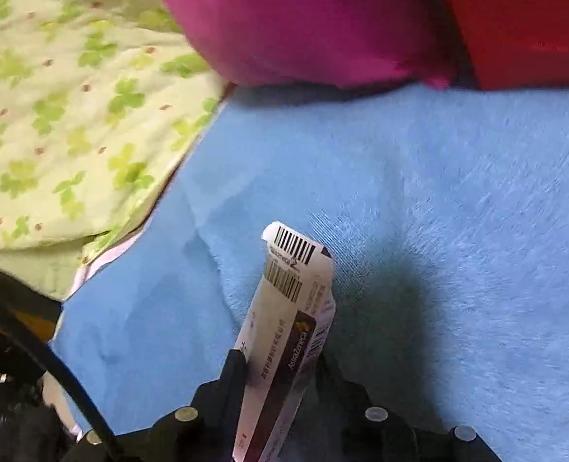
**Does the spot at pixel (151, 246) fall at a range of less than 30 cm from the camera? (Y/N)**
N

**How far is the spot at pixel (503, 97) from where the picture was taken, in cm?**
12.8 cm

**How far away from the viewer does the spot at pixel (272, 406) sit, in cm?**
10.3 cm

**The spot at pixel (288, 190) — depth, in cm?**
22.6 cm

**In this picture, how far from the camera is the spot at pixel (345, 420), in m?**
0.076 m

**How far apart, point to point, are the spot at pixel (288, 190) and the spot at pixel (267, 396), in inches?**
6.1 in

